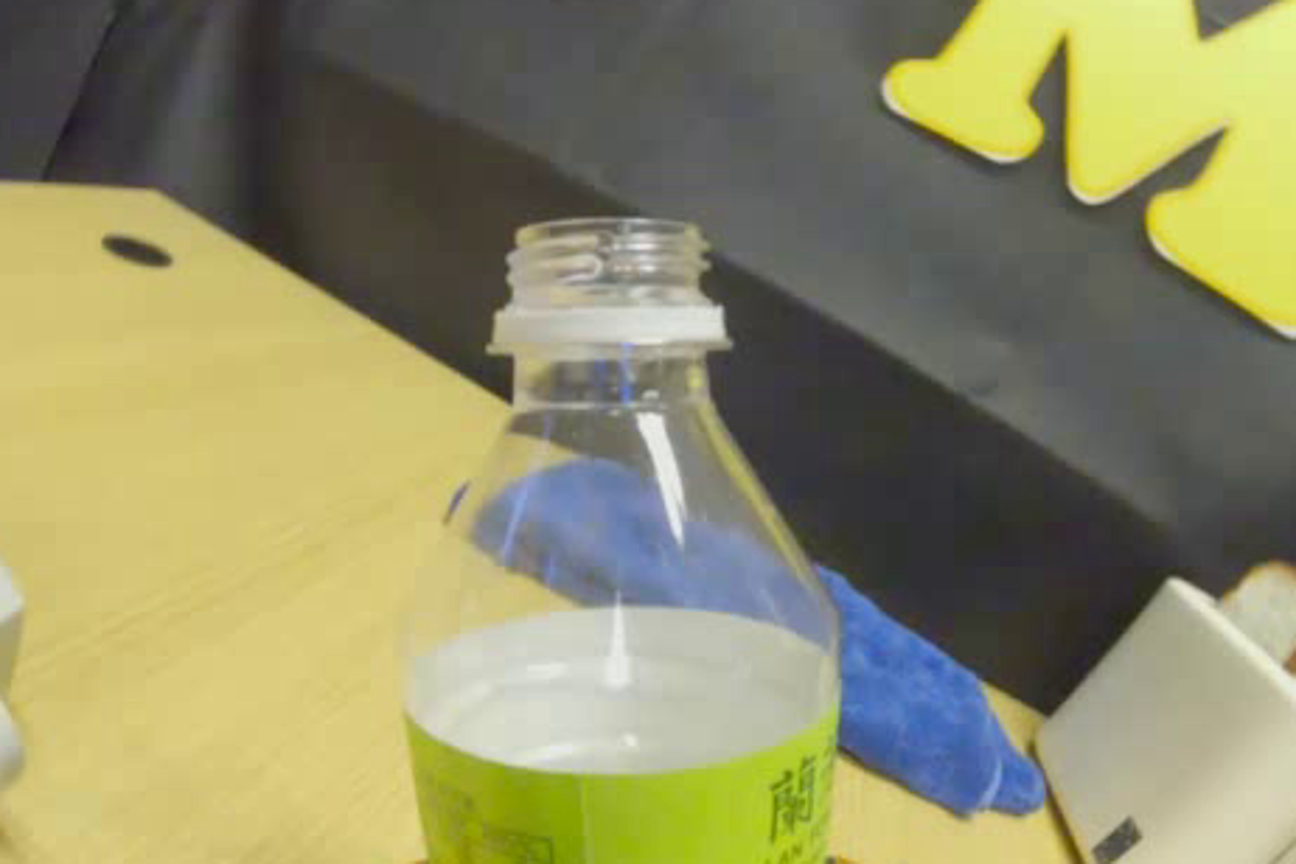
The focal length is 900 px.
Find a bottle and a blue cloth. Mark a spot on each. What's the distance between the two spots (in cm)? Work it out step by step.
Bottle: pixel (621, 632), depth ≈ 10.7 cm
Blue cloth: pixel (584, 528), depth ≈ 11.3 cm
Gap in the image plane ≈ 1.5 cm
Depth gap = 11.3 - 10.7 = 0.6 cm
Total distance = √(gap in the image plane² + depth gap²) = √(1.5² + 0.6²) = 1.6 cm
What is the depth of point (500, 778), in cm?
10.2
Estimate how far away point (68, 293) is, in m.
0.459
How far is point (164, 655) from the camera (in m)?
0.243
